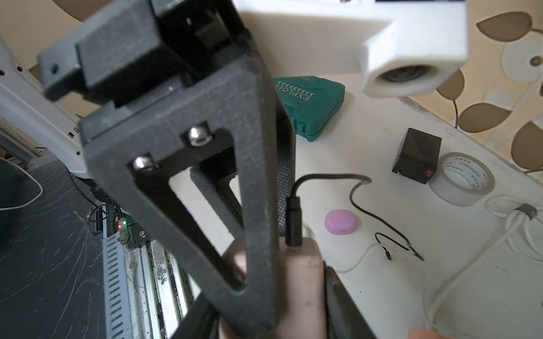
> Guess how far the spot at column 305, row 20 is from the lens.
In camera coordinates, the spot at column 305, row 20 has a depth of 0.078 metres.
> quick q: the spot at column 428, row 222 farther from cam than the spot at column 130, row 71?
Yes.
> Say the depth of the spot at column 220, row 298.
The depth of the spot at column 220, row 298 is 0.075 metres.
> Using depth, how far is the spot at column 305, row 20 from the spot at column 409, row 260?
The actual distance between the spot at column 305, row 20 and the spot at column 409, row 260 is close to 0.437 metres.
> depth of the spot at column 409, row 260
The spot at column 409, row 260 has a depth from the camera of 0.388 metres.
